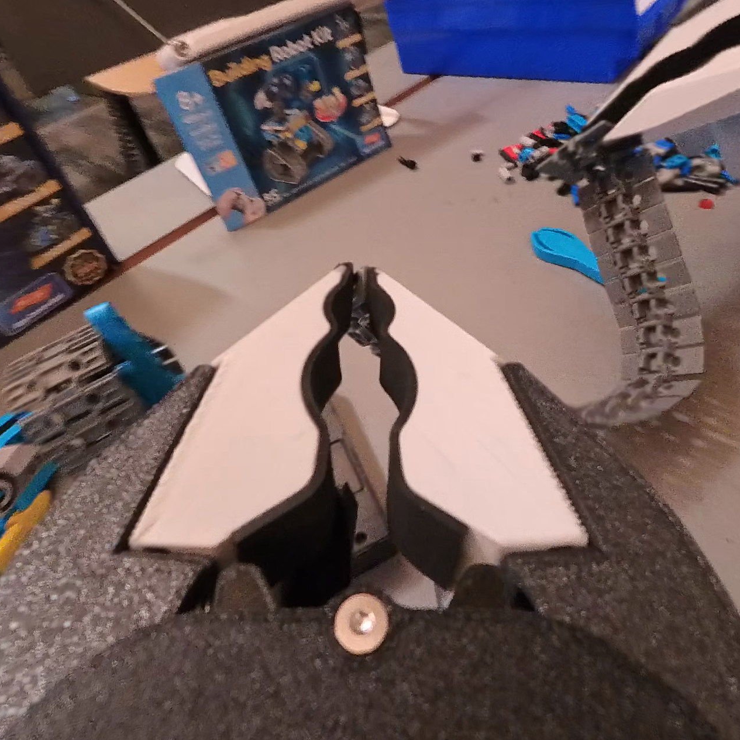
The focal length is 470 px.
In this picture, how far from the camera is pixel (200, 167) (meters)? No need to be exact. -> 0.36 m
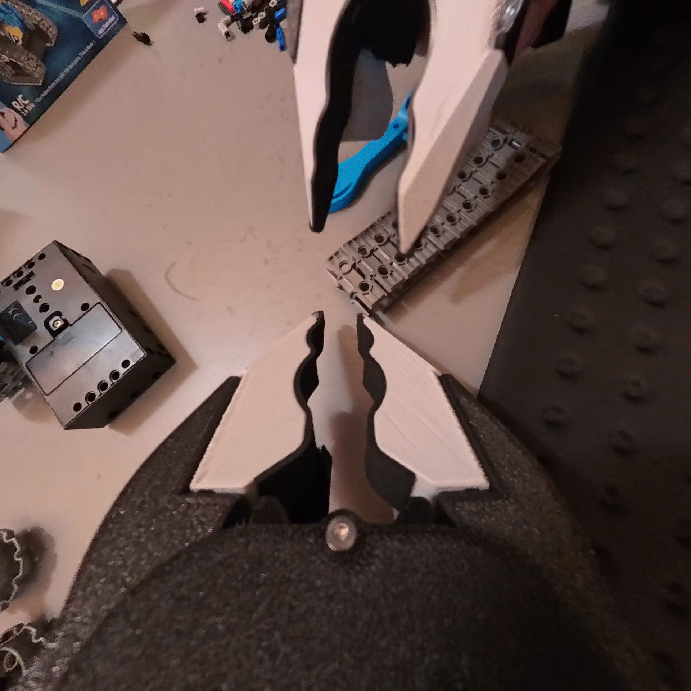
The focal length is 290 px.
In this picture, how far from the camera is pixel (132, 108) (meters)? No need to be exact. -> 0.26 m
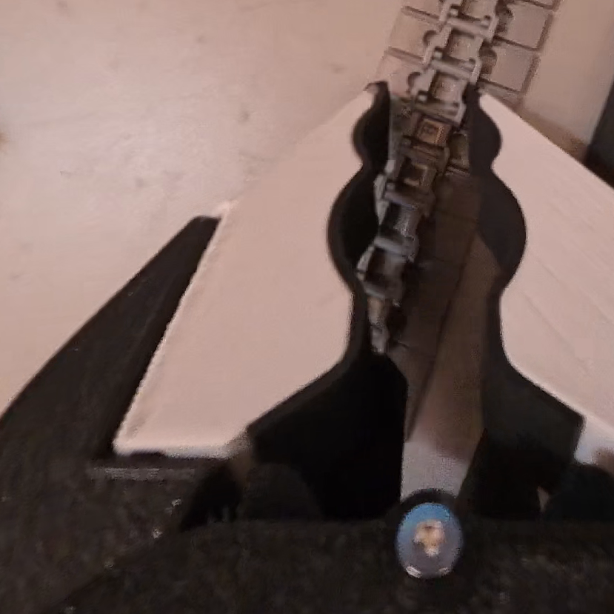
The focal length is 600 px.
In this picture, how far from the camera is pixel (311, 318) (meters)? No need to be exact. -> 0.08 m
